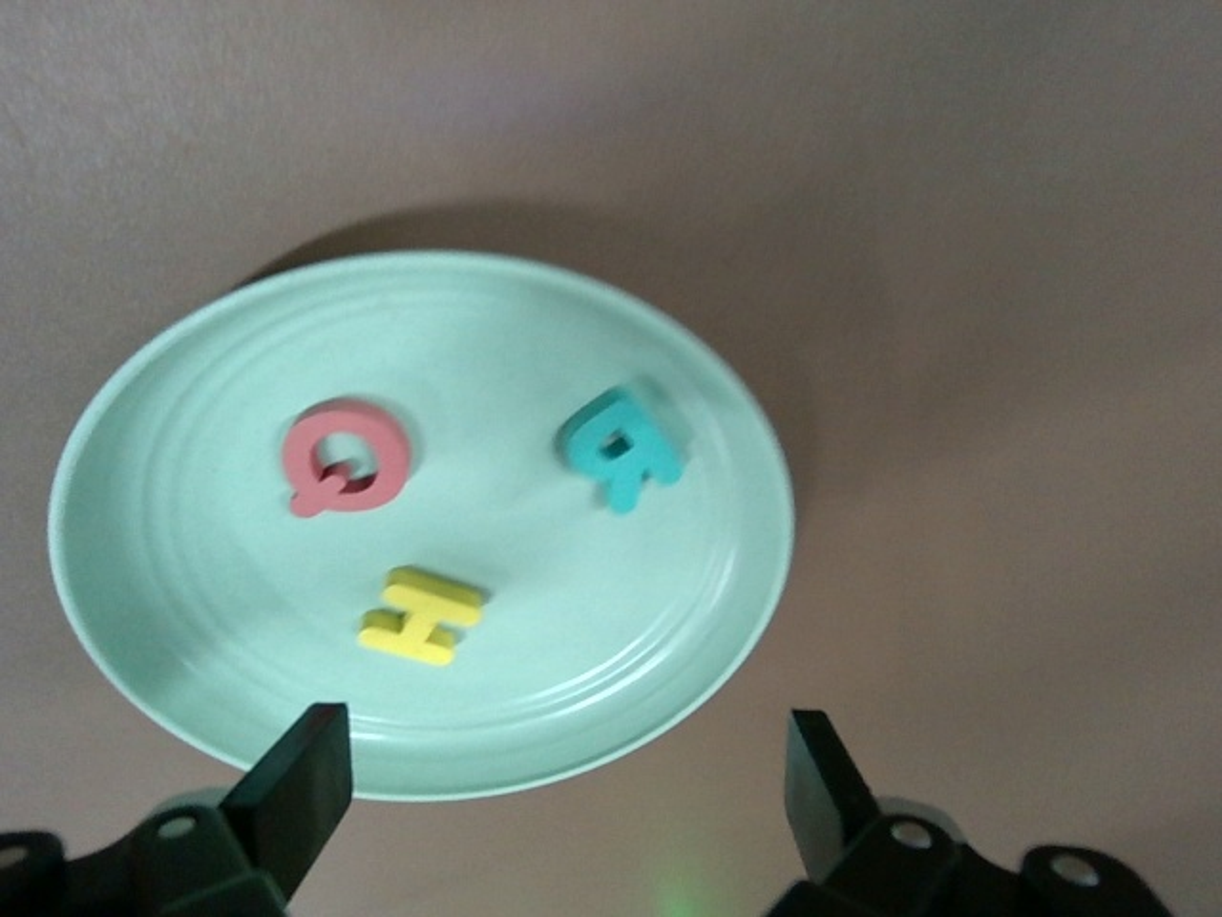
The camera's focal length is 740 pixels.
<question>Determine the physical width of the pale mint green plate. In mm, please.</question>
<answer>192 mm</answer>
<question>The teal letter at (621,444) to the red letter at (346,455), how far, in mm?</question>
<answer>77 mm</answer>
